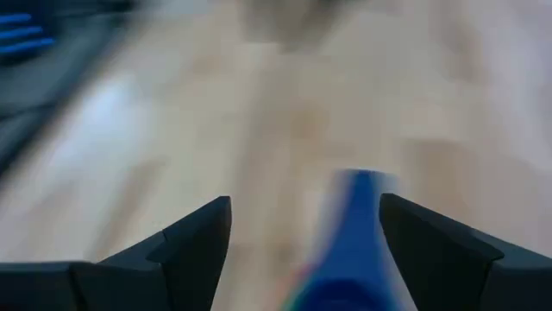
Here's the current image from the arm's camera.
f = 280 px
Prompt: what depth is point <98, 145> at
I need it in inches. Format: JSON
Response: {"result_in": 16.0}

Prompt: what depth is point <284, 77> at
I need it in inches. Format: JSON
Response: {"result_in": 15.5}

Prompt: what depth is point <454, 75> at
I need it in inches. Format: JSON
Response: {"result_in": 12.5}

